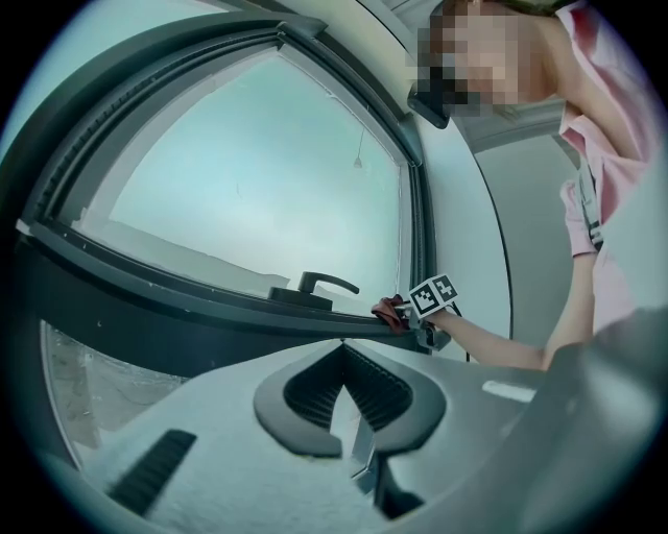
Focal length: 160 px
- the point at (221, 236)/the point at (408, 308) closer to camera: point at (221, 236)
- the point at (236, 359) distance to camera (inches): 5.8
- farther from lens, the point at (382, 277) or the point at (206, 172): point at (382, 277)
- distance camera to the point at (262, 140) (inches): 10.0
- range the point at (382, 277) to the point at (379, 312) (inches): 5.5
